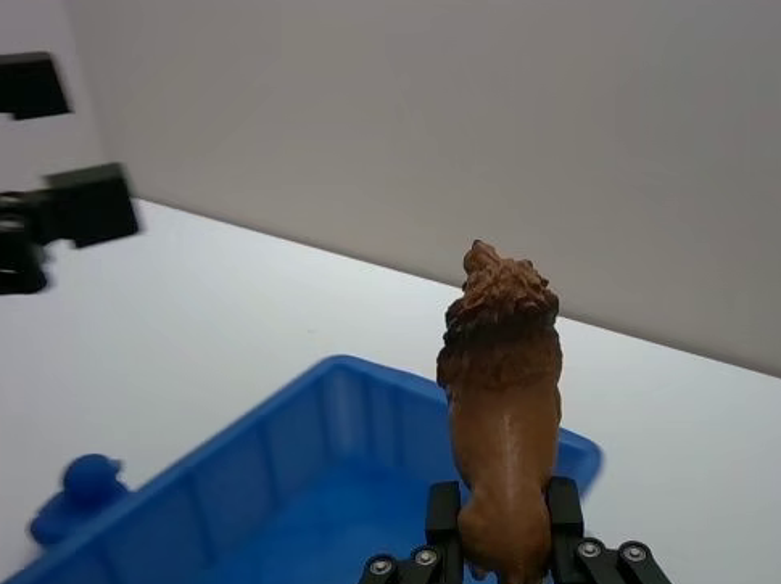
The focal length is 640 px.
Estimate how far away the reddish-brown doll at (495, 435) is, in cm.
16.9
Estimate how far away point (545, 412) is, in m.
0.169
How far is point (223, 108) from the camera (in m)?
0.677
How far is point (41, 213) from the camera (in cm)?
16.0
